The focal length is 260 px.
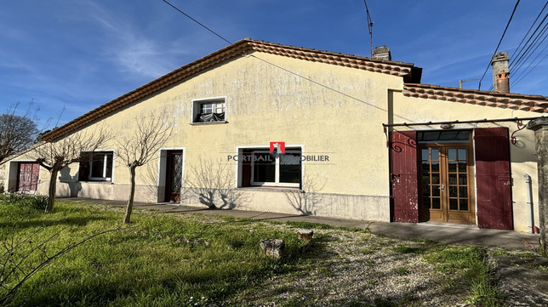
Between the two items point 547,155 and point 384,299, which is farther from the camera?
point 547,155

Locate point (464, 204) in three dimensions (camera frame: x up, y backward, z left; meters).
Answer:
(-1.36, -6.73, -5.07)

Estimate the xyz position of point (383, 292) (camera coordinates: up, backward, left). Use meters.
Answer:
(-1.66, -3.04, -1.31)

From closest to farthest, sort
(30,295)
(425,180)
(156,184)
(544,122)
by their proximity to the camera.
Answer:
(30,295), (544,122), (425,180), (156,184)

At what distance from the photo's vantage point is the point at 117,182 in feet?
37.2

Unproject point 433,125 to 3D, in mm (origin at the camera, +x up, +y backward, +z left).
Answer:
(749, -6722, -4240)

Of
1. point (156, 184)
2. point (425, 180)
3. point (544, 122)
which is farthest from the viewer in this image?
point (156, 184)

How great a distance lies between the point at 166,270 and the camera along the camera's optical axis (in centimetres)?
343

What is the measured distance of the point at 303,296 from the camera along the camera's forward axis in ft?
9.59

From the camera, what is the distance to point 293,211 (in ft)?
26.7

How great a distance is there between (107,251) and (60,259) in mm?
580

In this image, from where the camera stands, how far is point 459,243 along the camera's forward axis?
5039mm

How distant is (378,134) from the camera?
7267mm

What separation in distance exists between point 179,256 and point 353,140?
220 inches

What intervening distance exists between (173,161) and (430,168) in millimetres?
9337

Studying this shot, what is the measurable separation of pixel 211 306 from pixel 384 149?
6118 mm

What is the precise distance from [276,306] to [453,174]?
649cm

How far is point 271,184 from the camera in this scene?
9.08m

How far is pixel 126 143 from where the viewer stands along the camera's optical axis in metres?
11.4

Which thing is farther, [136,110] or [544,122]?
[136,110]

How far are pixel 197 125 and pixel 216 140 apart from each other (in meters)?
1.09

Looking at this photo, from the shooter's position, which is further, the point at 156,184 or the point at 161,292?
the point at 156,184

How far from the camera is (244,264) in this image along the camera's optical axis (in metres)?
3.66
